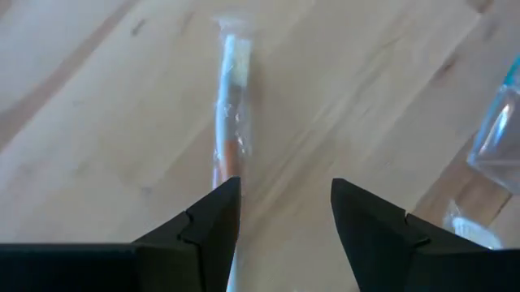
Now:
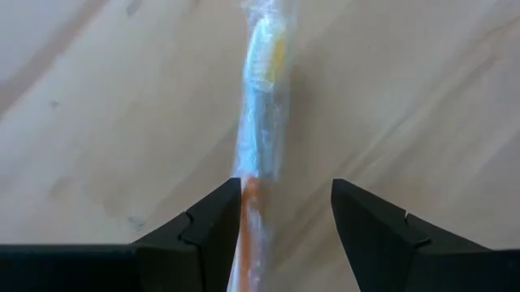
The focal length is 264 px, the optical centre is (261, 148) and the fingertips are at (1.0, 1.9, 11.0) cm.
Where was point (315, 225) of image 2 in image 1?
[276, 182]
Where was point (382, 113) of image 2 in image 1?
[319, 99]
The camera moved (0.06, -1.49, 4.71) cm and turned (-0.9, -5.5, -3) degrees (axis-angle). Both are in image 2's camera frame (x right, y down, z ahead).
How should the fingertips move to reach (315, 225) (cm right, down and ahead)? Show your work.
Same point in image 1: (276, 182)
Lens distortion: small
Corrected for the turn = (276, 182) rotated by (0.9, 5.5, 3) degrees = (300, 180)
Shift in y = 180 − 225 = -45 px
Pixels from centre = 180 − 148 = 32 px
Depth = (focal length × move down − pixels from centre × move ahead) / shift = (264 × (-1.49) − 32 × 4.71) / (-45) = (-393.36 − 150.72) / (-45) = -544.08 / (-45) = 12.1 cm
Right of the camera = (x − centre x) × depth / focal length = (315 − 261) × 12.1 / 264 = 2.5 cm
Down from the camera = (y − centre y) × depth / focal length = (225 − 148) × 12.1 / 264 = 3.5 cm
From the fingertips = (right, down, depth) − fingertips = (2.5, 3.5, 12.1) − (1.0, 1.9, 11.0) = (1.5, 1.6, 1.1) cm
Would closing now pinch that exact spot? no
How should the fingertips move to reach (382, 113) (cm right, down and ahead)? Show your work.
Same point in image 1: (319, 99)
Lens distortion: small
Corrected for the turn = (319, 99) rotated by (0.9, 5.5, 3) degrees = (349, 97)
Shift in x = 349 − 382 = -33 px
Pixels from centre = 349 − 261 = 88 px
Depth = (focal length × move right − pixels from centre × move ahead) / shift = (264 × 0.06 − 88 × 4.71) / (-33) = (15.84 − 414.48) / (-33) = -398.64 / (-33) = 12.1 cm
Right of the camera = (x − centre x) × depth / focal length = (382 − 261) × 12.1 / 264 = 5.5 cm
Down from the camera = (y − centre y) × depth / focal length = (113 − 148) × 12.1 / 264 = -1.6 cm
From the fingertips = (right, down, depth) − fingertips = (5.5, -1.6, 12.1) − (1.0, 1.9, 11.0) = (4.5, -3.5, 1.1) cm
Would closing now pinch that exact spot? no
